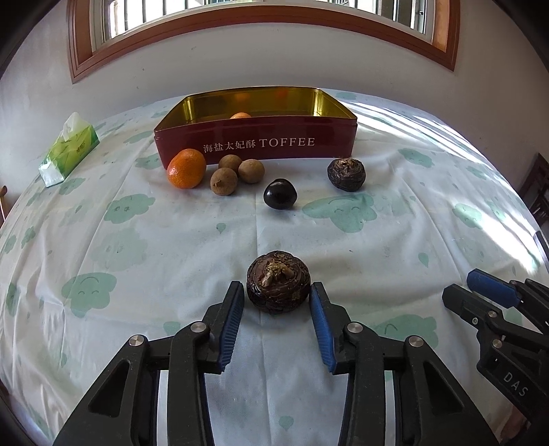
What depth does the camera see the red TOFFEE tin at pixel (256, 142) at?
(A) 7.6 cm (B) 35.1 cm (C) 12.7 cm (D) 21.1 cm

D

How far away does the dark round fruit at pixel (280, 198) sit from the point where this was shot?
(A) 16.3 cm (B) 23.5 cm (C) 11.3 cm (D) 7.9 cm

A

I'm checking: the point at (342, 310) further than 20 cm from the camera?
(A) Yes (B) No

B

